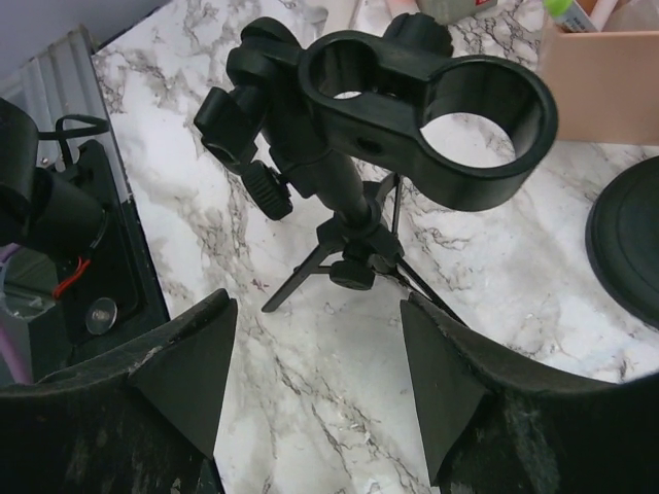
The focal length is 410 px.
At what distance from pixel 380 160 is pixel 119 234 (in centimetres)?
31.5

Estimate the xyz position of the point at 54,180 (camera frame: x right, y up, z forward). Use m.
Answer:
(-0.215, 0.054, 0.309)

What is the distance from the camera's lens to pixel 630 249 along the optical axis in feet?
0.728

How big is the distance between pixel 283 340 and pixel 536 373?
22.0 centimetres

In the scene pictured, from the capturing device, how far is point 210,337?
120mm

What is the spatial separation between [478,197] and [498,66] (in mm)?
28

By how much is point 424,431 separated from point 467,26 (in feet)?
1.059

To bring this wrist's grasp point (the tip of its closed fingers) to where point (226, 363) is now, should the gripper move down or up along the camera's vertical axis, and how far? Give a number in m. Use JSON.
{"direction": "down", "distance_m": 0.019}

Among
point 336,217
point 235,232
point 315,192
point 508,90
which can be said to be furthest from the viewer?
point 235,232

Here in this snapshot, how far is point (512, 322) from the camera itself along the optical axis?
0.789 ft

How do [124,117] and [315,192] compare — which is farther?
[124,117]

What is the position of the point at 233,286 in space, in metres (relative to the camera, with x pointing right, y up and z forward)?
(-0.075, -0.028, 0.304)

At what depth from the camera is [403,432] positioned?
23.8 centimetres

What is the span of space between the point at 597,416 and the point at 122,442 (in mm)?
74

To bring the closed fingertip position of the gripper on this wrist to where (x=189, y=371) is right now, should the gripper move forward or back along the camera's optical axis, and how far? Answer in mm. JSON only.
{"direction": "back", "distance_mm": 46}

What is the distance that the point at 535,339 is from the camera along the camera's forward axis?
234 millimetres

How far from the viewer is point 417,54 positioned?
8.7cm

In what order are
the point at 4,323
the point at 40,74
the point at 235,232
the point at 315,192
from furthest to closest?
the point at 40,74 → the point at 4,323 → the point at 235,232 → the point at 315,192

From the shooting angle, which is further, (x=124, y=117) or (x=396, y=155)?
(x=124, y=117)

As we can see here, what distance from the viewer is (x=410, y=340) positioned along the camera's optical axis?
13.6cm

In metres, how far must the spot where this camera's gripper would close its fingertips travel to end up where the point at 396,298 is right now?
0.126

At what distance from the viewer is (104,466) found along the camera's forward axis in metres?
0.067

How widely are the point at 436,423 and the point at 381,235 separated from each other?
102 mm

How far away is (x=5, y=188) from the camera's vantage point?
0.250m

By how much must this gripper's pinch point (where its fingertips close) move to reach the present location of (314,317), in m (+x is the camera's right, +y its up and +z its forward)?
(-0.007, -0.027, 0.128)

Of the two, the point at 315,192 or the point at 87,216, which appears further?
the point at 87,216

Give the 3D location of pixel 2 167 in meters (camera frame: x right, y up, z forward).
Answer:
(-0.206, 0.052, 0.249)
